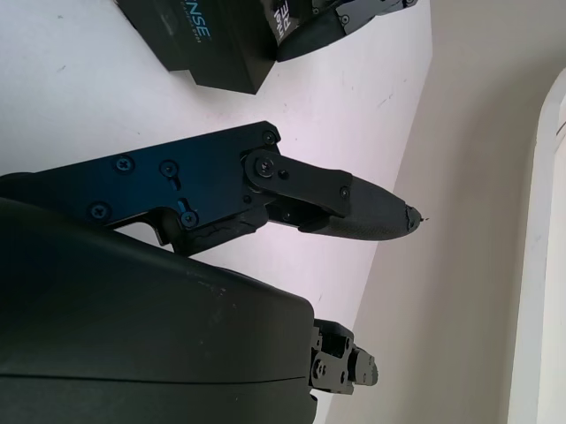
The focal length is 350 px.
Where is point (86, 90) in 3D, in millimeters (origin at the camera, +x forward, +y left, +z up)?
(173, 103, 62)

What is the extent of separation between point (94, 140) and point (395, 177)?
701 millimetres

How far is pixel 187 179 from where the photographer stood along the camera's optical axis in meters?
0.078

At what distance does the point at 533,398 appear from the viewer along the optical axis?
64.5cm

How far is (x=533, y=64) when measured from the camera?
3.383ft

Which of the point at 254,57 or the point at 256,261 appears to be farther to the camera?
the point at 256,261

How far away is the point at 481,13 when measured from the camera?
42.00 inches

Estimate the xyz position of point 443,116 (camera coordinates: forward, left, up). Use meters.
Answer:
(1.052, -0.466, 0.294)

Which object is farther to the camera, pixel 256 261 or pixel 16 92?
pixel 256 261

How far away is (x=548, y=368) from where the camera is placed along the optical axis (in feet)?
2.530

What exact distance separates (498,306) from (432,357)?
205 millimetres

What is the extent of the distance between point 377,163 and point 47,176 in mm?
620

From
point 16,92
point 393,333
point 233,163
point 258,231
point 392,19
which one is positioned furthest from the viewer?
point 393,333

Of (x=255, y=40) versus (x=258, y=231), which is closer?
(x=255, y=40)

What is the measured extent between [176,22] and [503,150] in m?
1.070

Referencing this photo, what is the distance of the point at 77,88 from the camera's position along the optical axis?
17.0cm

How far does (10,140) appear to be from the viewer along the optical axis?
0.150 meters

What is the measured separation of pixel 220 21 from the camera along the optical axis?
0.551 feet

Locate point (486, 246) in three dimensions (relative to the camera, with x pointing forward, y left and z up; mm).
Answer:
(898, -511, -87)

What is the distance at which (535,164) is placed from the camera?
0.805m

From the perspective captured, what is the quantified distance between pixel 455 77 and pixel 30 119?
1.170m

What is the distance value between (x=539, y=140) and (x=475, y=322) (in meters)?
0.459

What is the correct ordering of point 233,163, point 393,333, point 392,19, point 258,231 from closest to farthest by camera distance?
point 233,163
point 258,231
point 392,19
point 393,333
